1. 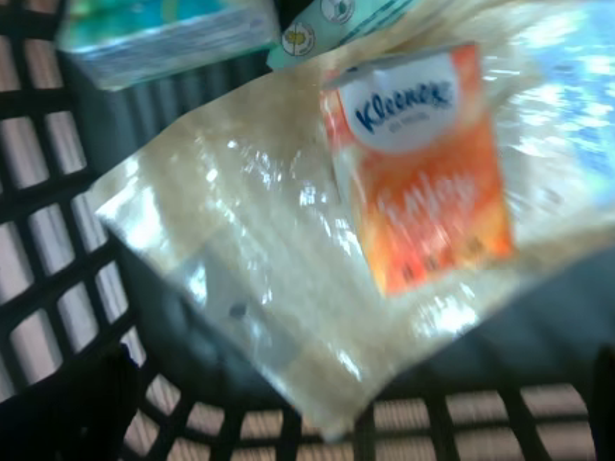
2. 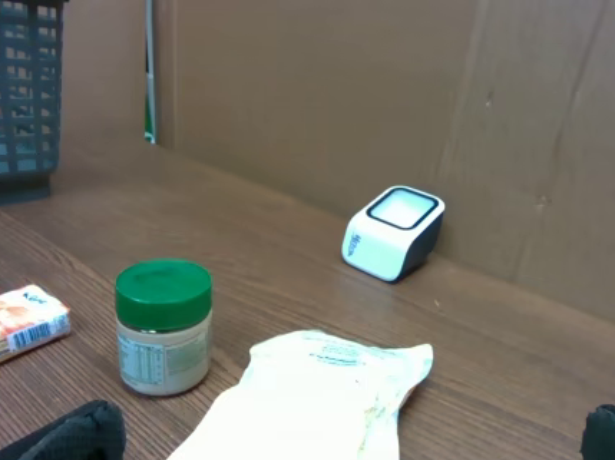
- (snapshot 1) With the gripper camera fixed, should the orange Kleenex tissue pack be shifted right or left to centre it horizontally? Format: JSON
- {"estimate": "left"}
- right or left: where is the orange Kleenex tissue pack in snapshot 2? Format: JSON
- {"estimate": "left"}
